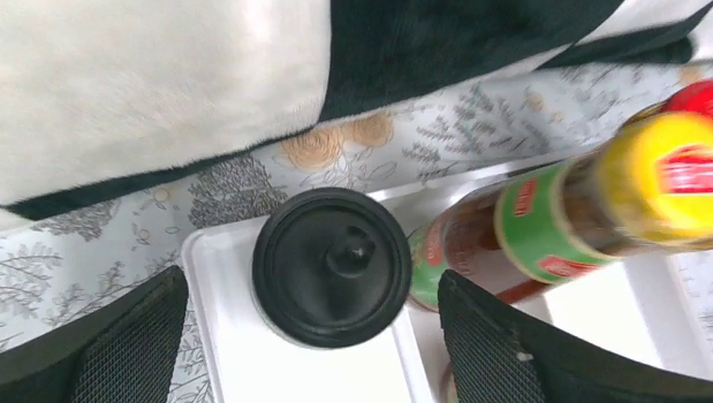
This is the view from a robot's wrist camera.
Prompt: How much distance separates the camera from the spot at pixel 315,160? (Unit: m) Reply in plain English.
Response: The spot at pixel 315,160 appears at a camera distance of 0.307 m.

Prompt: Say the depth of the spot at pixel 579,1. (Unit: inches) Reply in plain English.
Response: From the lens, the spot at pixel 579,1 is about 8.0 in away.

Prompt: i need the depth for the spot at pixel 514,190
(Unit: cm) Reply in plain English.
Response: The camera is separated from the spot at pixel 514,190 by 18.0 cm.

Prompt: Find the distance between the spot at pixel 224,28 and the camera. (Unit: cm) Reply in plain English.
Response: Along the camera's viewing axis, the spot at pixel 224,28 is 15.0 cm out.

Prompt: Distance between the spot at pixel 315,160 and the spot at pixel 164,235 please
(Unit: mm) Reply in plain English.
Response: The direct distance between the spot at pixel 315,160 and the spot at pixel 164,235 works out to 100 mm.

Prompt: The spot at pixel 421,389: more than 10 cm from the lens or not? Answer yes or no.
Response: yes

